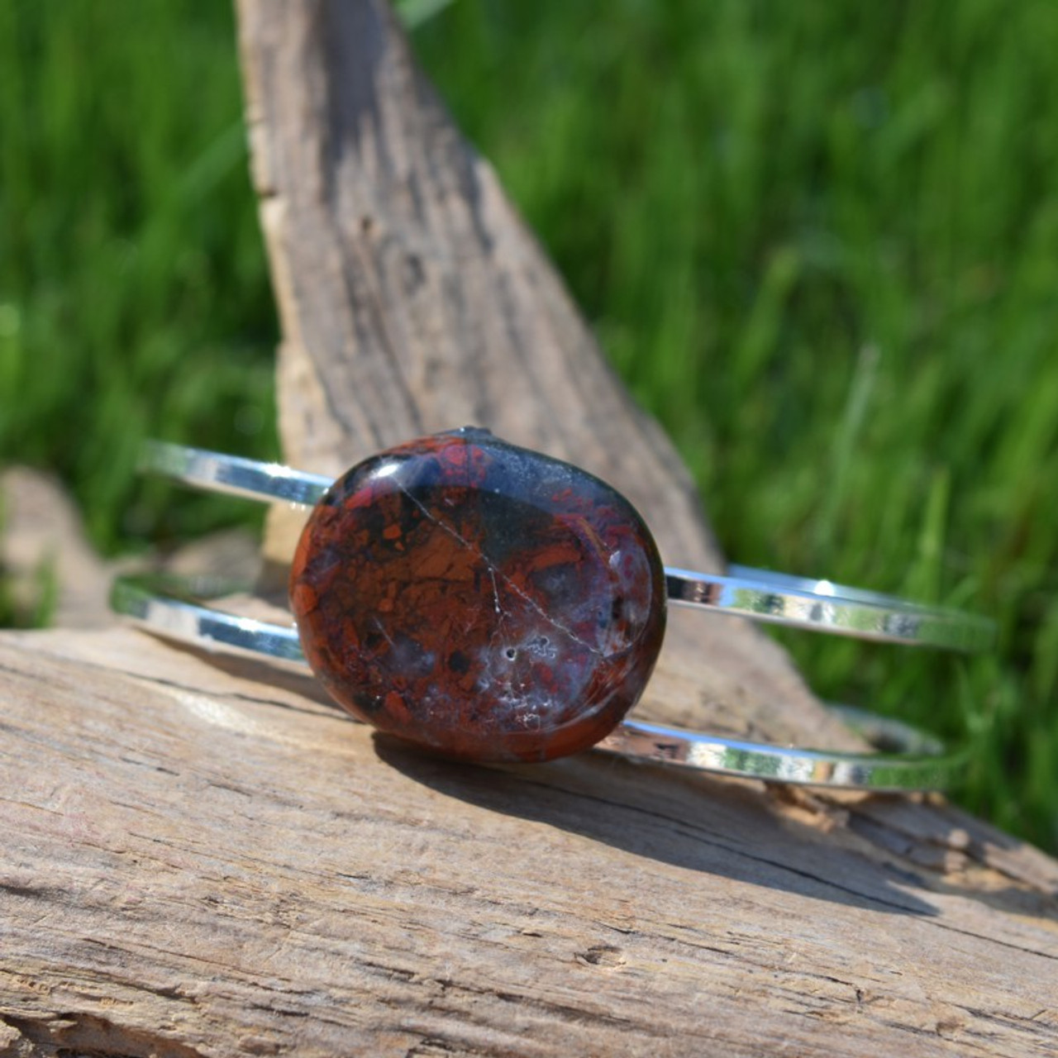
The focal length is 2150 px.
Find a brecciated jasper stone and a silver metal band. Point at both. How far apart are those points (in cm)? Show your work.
Brecciated jasper stone: at (480, 599), depth: about 14.4 cm
Silver metal band: at (631, 736), depth: about 15.6 cm
Gap across the image: about 1.5 cm
Depth gap = 15.6 - 14.4 = 1.2 cm
Distance = sqrt(gap across the image^2 + depth gap^2) = sqrt(1.5^2 + 1.2^2) = 1.9 cm
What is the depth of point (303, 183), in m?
0.191
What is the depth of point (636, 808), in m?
0.158
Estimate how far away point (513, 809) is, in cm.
15.2
